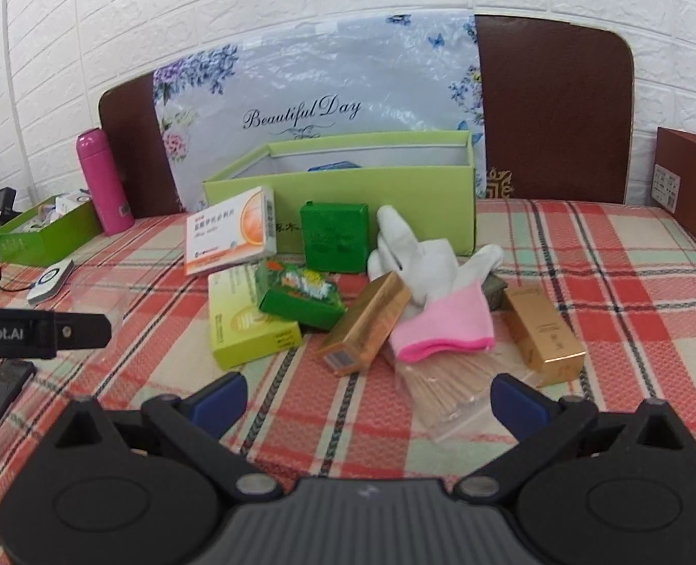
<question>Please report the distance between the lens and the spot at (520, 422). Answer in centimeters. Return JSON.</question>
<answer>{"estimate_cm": 10.1}</answer>
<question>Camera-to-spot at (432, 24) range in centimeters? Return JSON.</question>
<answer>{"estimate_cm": 37.4}</answer>
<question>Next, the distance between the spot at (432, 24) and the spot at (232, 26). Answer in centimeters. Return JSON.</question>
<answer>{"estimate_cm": 28.6}</answer>
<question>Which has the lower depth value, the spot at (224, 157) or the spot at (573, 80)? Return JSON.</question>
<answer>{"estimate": "spot at (573, 80)"}</answer>
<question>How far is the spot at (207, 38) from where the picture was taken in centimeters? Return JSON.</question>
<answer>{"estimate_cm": 45.9}</answer>
